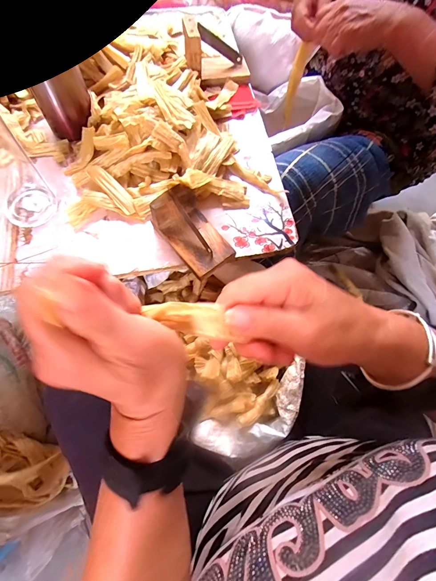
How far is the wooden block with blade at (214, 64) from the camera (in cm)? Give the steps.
Endpoints: (182, 24), (248, 80)
Actual span ≈ 14.2 cm
Apparent span = √((248 − 182)² + (80 − 24)²) = 87 px
Focal length ≈ 300 px
Depth = focal length × actual span / apparent span = 300 × 14.2 / 87 = 49.0 cm
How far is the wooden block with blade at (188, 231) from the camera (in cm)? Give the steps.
Endpoints: (161, 194), (215, 270)
Actual span ≈ 11.8 cm
Apparent span = √((215 − 161)² + (270 − 194)²) = 93 px
Depth = focal length × actual span / apparent span = 300 × 11.8 / 93 = 38.1 cm
